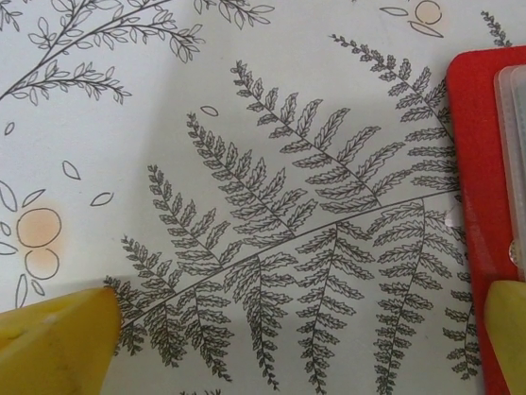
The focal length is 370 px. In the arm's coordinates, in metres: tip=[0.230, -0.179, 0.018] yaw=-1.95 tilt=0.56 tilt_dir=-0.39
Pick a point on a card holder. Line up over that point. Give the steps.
Card holder: at (480, 178)
Going straight down, the gripper lands at: (300, 298)
Gap right in the image ≈ 0.048 m
Gap up in the image ≈ 0.032 m
Image right, in the arm's axes = (cos(yaw), sin(yaw)) = (cos(-1.95), sin(-1.95)) = (-0.370, -0.929)
Image up, in the arm's axes = (-sin(yaw), cos(yaw)) = (0.929, -0.370)
Move = gap right · image right + gap up · image up = 0.048 · (-0.370, -0.929) + 0.032 · (0.929, -0.370) = (0.012, -0.056) m
New position = tip + move = (0.230, -0.179) + (0.012, -0.056) = (0.242, -0.235) m
Distance to move = √(0.012² + (-0.056)²) = 0.057 m
Lined up before the move (within 0.02 m)? 0.057 ≥ 0.02, so no
